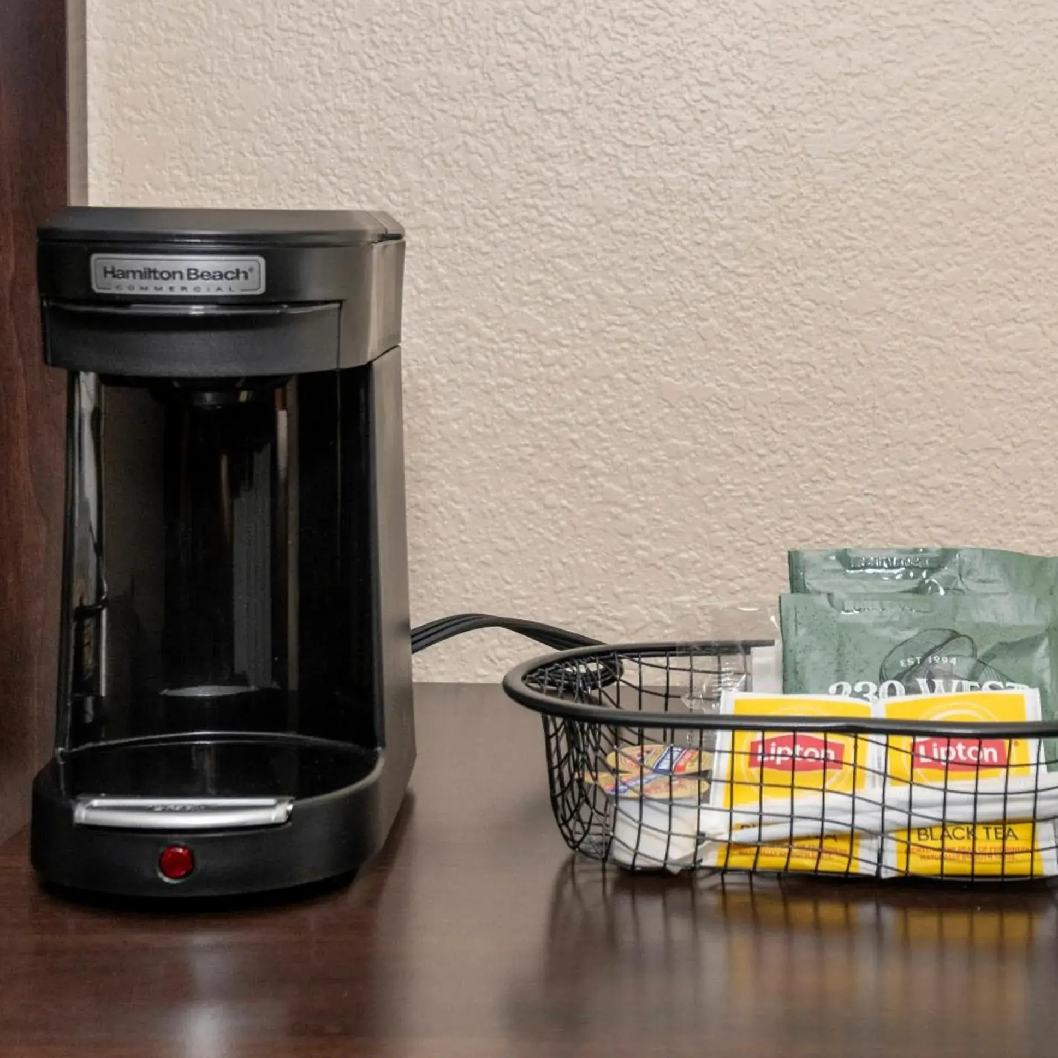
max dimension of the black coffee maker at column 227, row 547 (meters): 0.26
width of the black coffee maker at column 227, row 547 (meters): 0.13
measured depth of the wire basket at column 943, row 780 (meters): 0.86
